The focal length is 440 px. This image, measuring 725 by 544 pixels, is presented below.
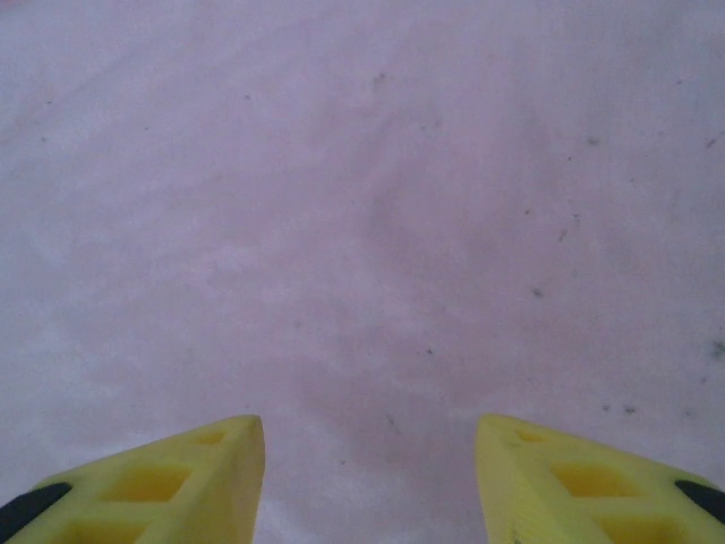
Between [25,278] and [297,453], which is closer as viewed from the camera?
[297,453]

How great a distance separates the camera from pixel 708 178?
0.13 m

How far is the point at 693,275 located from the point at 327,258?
117 mm

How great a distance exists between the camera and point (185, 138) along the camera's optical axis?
18.5 centimetres

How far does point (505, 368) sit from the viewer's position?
14.4 cm

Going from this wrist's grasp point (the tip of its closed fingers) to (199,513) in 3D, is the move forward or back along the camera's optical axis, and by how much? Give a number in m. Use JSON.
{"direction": "back", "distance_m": 0.032}

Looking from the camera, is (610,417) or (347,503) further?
(347,503)

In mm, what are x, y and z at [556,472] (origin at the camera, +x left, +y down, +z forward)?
(-30, 32, 69)

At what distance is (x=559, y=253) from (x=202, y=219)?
0.14 m

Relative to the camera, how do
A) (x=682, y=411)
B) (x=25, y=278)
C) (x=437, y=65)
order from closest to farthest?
(x=682, y=411)
(x=437, y=65)
(x=25, y=278)

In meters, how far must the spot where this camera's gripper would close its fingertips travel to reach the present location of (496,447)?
0.03

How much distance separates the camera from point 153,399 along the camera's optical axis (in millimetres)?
186

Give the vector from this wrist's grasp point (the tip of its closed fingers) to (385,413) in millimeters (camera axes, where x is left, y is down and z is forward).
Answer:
(-6, 16, 62)

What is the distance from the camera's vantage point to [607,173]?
13.7cm

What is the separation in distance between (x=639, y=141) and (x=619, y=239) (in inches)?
1.22

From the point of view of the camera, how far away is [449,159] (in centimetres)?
15.2

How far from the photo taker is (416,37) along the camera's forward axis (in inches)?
6.18

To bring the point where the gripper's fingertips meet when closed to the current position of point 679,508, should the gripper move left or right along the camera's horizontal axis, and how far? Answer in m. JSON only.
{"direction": "right", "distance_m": 0.040}

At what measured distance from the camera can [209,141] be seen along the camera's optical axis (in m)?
0.18

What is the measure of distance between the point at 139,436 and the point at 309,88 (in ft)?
0.53

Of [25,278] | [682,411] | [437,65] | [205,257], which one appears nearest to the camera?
[682,411]

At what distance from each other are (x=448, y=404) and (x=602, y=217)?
0.256 ft

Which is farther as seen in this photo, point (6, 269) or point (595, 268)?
point (6, 269)

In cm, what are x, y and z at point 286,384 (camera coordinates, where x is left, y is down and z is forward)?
(3.1, 4.4, 16.8)

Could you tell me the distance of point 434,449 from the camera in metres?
0.15

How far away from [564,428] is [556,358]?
2.2cm

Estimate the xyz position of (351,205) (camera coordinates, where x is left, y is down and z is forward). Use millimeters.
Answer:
(6, -23, 162)
